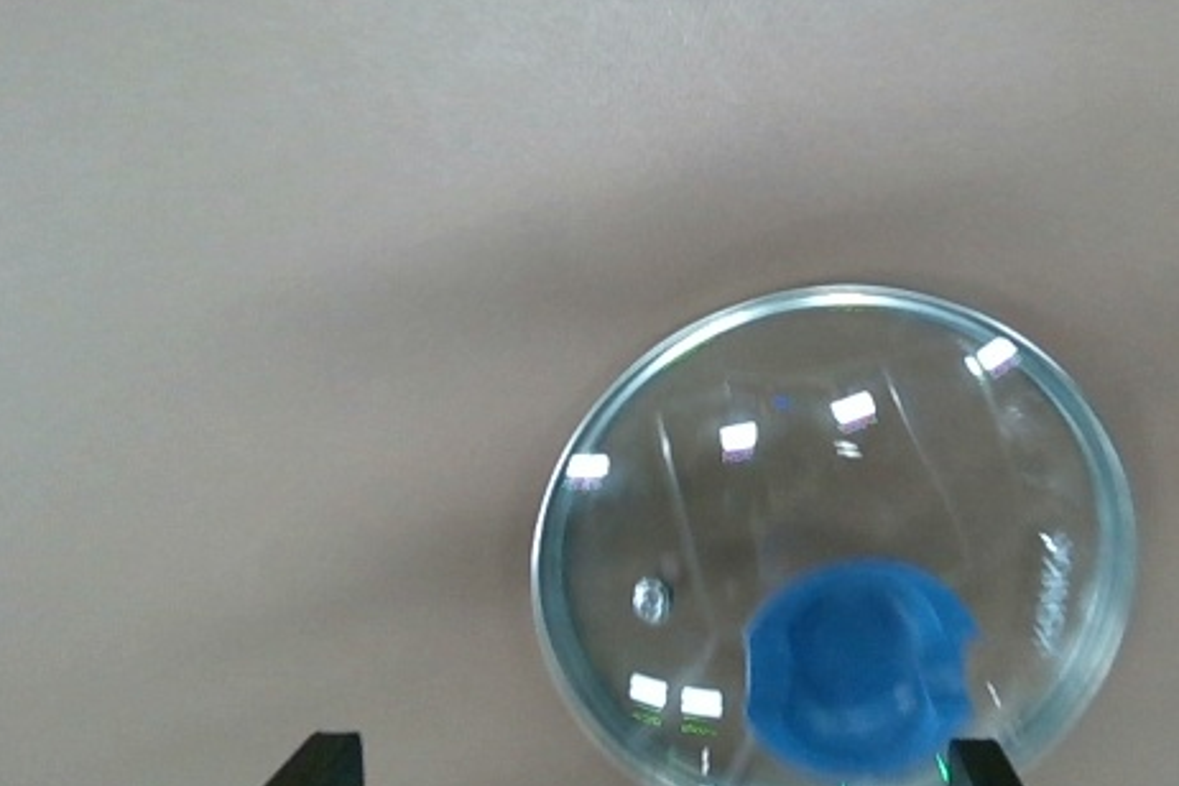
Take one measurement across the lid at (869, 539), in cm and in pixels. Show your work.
Actual span: about 17.3 cm
Edge pixels: (571, 701), (1094, 417)
Apparent span = sqrt((1094 - 571)^2 + (701 - 417)^2) = 595 px
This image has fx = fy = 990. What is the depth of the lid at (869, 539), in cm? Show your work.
Distance from the camera = focal length * actual span / apparent span = 990 * 17.3 / 595 = 28.8 cm
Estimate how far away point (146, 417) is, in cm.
26.6
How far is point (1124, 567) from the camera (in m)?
0.292
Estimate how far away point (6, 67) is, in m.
0.240
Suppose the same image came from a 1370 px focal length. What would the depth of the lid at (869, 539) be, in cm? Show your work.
Distance from the camera = focal length * actual span / apparent span = 1370 * 17.3 / 595 = 39.8 cm
